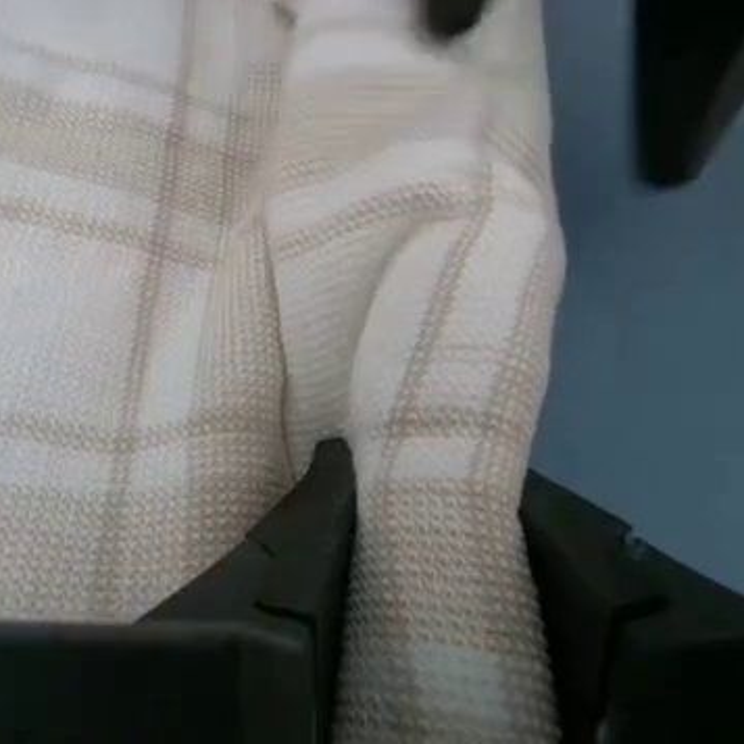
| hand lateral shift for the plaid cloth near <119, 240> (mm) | 59 left |
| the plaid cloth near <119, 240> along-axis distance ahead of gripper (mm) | 46 |
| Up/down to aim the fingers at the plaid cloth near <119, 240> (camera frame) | up |
